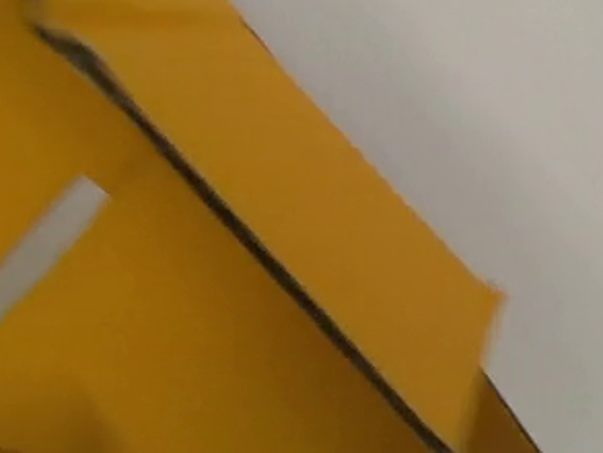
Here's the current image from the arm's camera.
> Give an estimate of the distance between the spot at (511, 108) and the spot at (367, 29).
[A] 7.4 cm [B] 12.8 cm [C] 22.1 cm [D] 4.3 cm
[A]
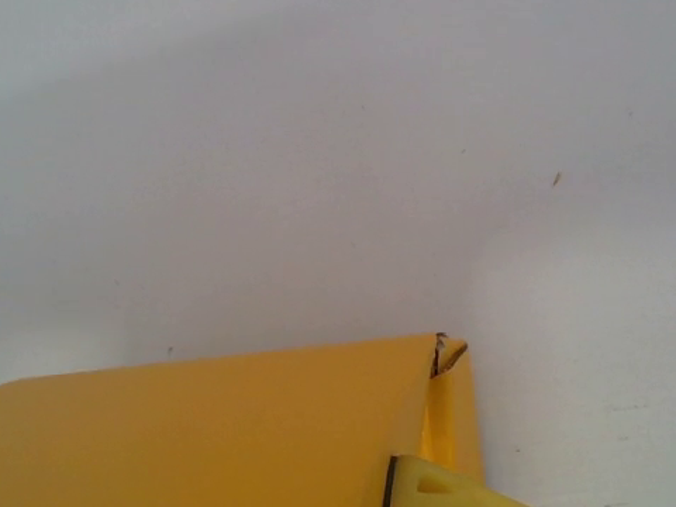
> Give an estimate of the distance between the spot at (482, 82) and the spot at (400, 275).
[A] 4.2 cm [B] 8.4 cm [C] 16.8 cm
[B]
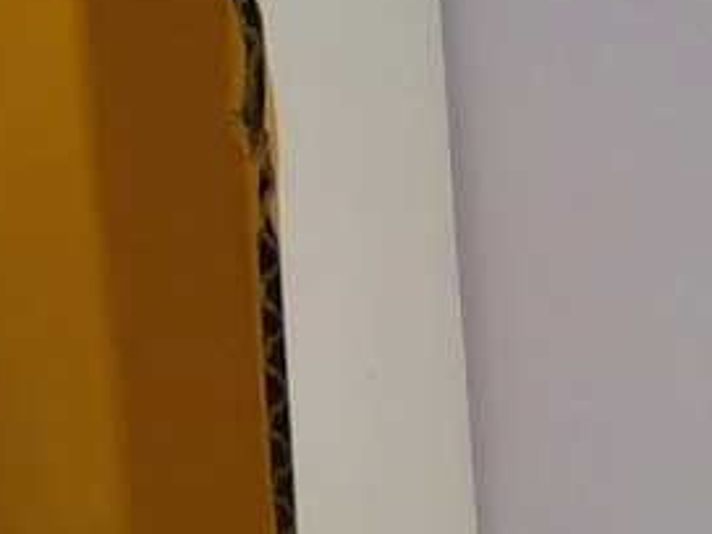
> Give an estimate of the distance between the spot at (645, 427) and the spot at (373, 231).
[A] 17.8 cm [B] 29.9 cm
[A]
